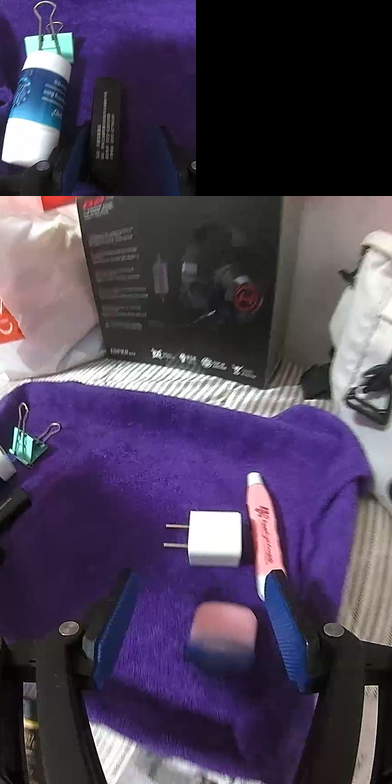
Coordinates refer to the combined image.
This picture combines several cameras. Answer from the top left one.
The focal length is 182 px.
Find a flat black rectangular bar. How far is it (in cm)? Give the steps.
Pixel: (107, 130)
Endpoints: (90, 132), (120, 133)
Size in pixels = sqrt((120 - 90)^2 + (133 - 132)^2) = 30 px
Real size: about 2.0 cm
Distance = focal length * real size / size in pixels = 182 * 2.0 / 30 = 12.1 cm
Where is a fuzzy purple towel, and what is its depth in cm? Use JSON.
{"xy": [138, 21], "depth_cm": 18.3}
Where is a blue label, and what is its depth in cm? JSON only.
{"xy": [35, 107], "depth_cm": 9.6}
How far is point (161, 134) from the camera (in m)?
0.11
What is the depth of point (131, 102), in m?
0.14
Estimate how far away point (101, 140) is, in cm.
11.5
